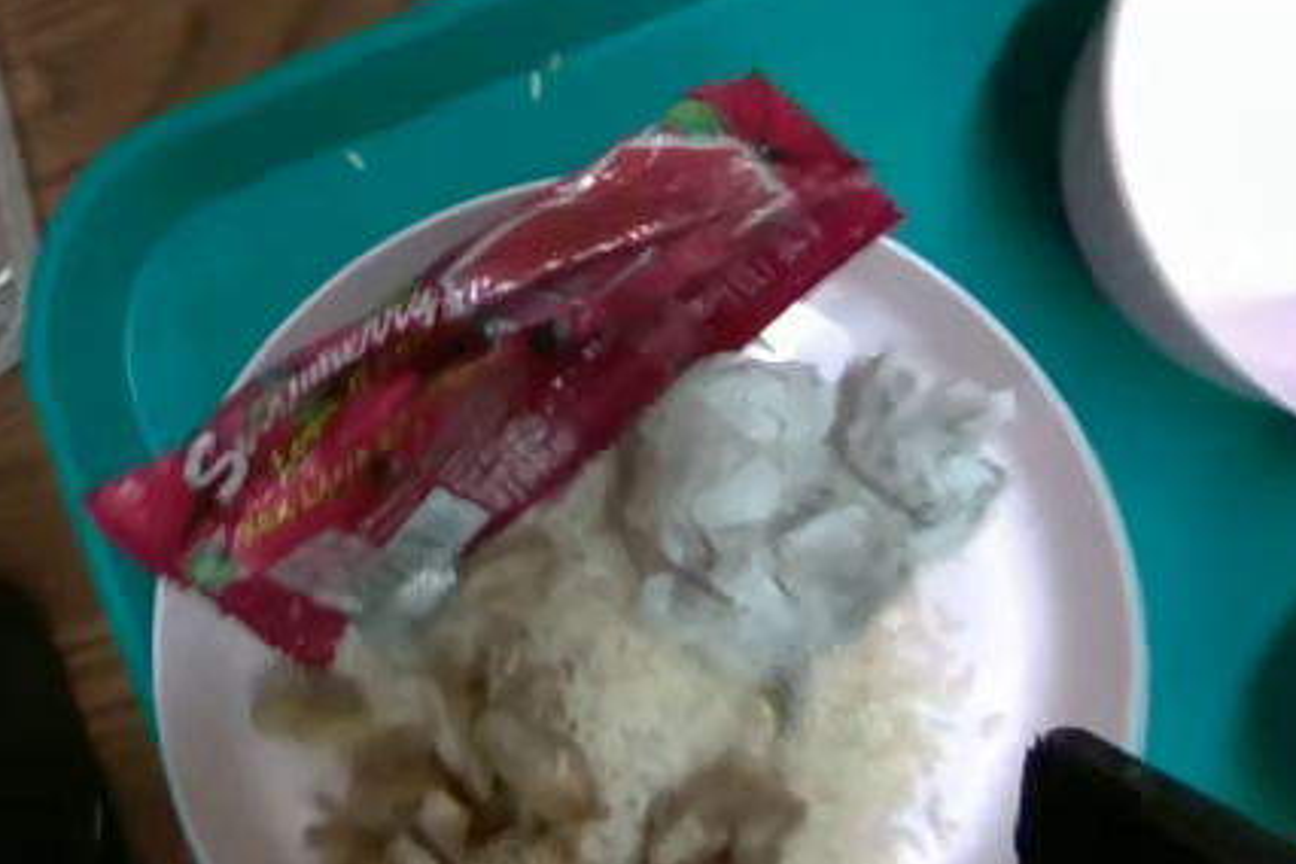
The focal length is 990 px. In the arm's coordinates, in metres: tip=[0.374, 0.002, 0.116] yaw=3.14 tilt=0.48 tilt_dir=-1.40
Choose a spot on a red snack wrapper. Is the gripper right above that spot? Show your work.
Red snack wrapper: at (494, 351)
Going straight down, the gripper lands at: (598, 599)
Error right in the picture ≈ -0.016 m
Error up in the picture ≈ 0.045 m
Picture right, in the arm's axes = (cos(yaw), sin(yaw)) = (cos(3.14), sin(3.14)) = (-1.000, 0.002)
Picture up, in the arm's axes = (-sin(yaw), cos(yaw)) = (-0.002, -1.000)
Move = error right * picture right + error up * picture up = -0.016 * (-1.000, 0.002) + 0.045 * (-0.002, -1.000) = (0.016, -0.045) m
Target = tip + move = (0.374, 0.002) + (0.016, -0.045) = (0.390, -0.043) m
Length of the move = sqrt(0.016^2 + (-0.045)^2) = 0.048 m
Lined up (within 0.02 m)? 0.048 >= 0.02, so no
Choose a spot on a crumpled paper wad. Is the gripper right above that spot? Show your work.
Crumpled paper wad: at (819, 460)
Going straight down, the gripper lands at: (598, 599)
Error right in the picture ≈ 0.039 m
Error up in the picture ≈ 0.028 m
Picture right, in the arm's axes = (cos(yaw), sin(yaw)) = (cos(3.14), sin(3.14)) = (-1.000, 0.002)
Picture up, in the arm's axes = (-sin(yaw), cos(yaw)) = (-0.002, -1.000)
Move = error right * picture right + error up * picture up = 0.039 * (-1.000, 0.002) + 0.028 * (-0.002, -1.000) = (-0.039, -0.028) m
Target = tip + move = (0.374, 0.002) + (-0.039, -0.028) = (0.335, -0.026) m
Length of the move = sqrt((-0.039)^2 + (-0.028)^2) = 0.048 m
Lined up (within 0.02 m)? 0.048 >= 0.02, so no
